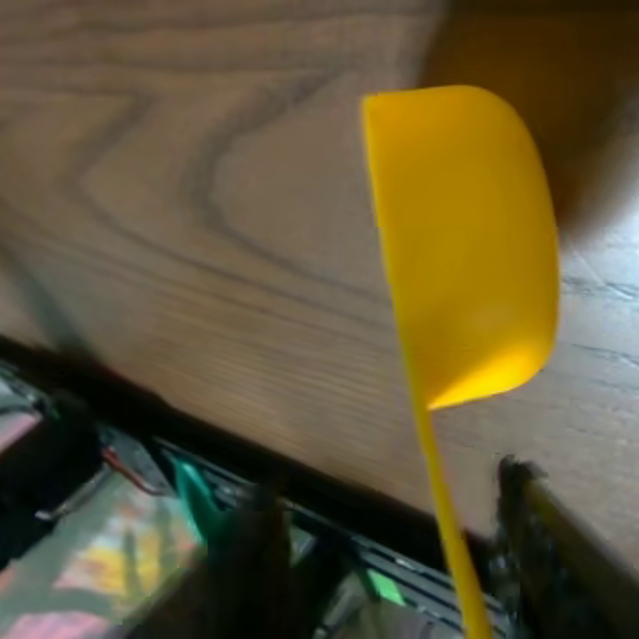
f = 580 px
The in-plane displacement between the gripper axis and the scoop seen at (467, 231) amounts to 16 mm to the right and 44 mm up.
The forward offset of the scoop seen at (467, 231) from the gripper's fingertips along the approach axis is 23 mm.
